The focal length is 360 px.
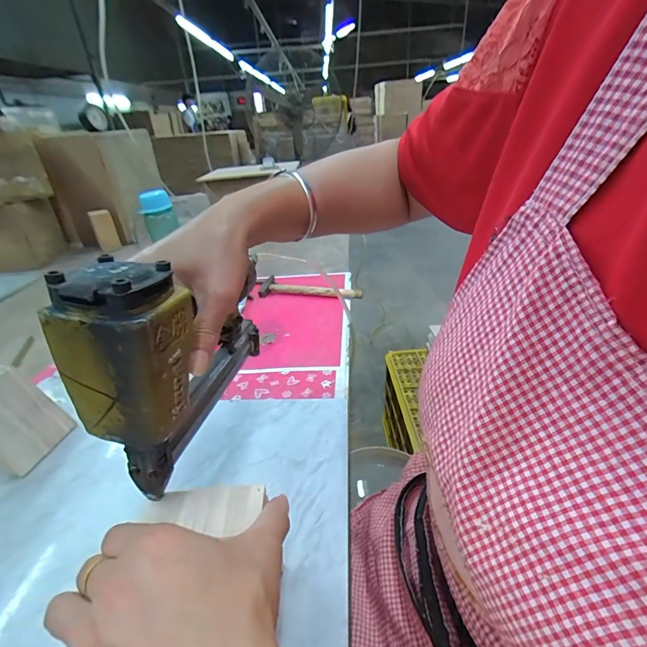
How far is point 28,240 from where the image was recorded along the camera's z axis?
116.1 cm

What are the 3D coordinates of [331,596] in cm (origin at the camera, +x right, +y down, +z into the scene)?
(0.7, 23.1, 30.4)

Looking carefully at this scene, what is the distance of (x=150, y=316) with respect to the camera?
0.184 m

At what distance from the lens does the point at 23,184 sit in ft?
3.703

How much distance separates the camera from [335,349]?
63.3 cm

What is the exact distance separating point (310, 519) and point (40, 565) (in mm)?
256

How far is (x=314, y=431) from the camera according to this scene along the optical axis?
466 mm

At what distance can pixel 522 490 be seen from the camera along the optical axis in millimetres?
156

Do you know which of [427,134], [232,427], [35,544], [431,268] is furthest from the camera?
[431,268]

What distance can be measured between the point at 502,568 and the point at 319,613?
0.690 ft

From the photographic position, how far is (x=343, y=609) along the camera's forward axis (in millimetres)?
294

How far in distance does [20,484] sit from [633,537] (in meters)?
0.567

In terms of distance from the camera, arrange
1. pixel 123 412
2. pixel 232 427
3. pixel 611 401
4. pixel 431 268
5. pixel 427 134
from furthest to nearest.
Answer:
pixel 431 268 → pixel 232 427 → pixel 427 134 → pixel 123 412 → pixel 611 401

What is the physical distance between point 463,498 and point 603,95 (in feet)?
0.657

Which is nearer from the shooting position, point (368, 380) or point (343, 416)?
point (343, 416)

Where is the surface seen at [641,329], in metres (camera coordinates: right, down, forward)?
(0.120, 0.002, 0.135)

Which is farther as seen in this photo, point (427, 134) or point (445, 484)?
point (427, 134)

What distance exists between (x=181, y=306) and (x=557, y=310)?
0.197 meters

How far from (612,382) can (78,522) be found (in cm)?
47.6

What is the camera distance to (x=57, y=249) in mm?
1248

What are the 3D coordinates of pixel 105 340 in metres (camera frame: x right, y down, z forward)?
(-0.108, 0.008, 0.177)

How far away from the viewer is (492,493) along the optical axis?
16.6cm

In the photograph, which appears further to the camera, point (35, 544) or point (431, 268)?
point (431, 268)
